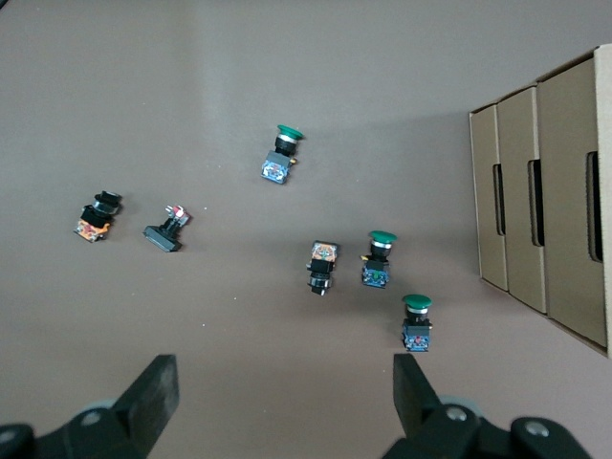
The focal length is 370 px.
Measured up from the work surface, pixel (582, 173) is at 232mm.
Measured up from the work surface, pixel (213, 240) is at 0mm.
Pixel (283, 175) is 26mm above the work surface.
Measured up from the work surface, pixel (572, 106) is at 225mm.
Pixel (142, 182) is 0mm above the work surface.
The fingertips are 396mm off the work surface.
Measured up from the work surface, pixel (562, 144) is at 209mm.
